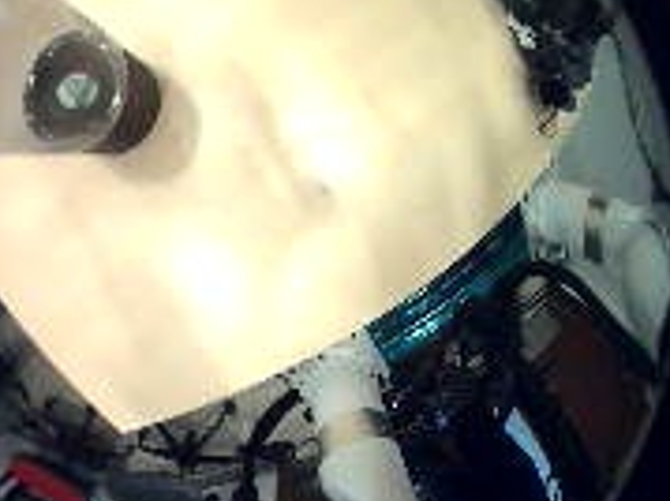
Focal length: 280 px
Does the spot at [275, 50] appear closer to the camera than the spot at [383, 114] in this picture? yes
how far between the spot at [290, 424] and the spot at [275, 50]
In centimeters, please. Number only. 161.7
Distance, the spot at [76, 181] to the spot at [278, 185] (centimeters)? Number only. 24.4
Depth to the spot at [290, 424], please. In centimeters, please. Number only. 140.1
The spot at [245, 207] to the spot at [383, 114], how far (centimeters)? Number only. 18.6
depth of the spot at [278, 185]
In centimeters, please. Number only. 29.9
